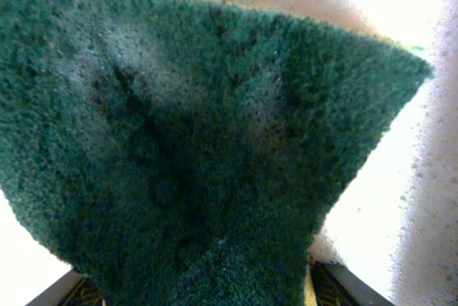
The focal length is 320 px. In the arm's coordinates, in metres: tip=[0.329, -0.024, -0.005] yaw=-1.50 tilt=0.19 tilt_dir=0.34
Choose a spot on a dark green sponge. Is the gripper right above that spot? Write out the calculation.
Dark green sponge: pixel (188, 166)
Going straight down, the gripper lands at: (206, 261)
Offset right in the picture ≈ -0.005 m
Offset up in the picture ≈ 0.030 m
Picture right, in the arm's axes = (cos(yaw), sin(yaw)) = (cos(-1.50), sin(-1.50)) = (0.071, -0.997)
Picture up, in the arm's axes = (-sin(yaw), cos(yaw)) = (0.997, 0.071)
Move = offset right × picture right + offset up × picture up = -0.005 × (0.071, -0.997) + 0.030 × (0.997, 0.071) = (0.030, 0.007) m
Target = tip + move = (0.329, -0.024) + (0.030, 0.007) = (0.359, -0.017) m
Distance to move = √(0.030² + 0.007²) = 0.031 m
Lined up (within 0.02 m)? 0.031 ≥ 0.02, so no
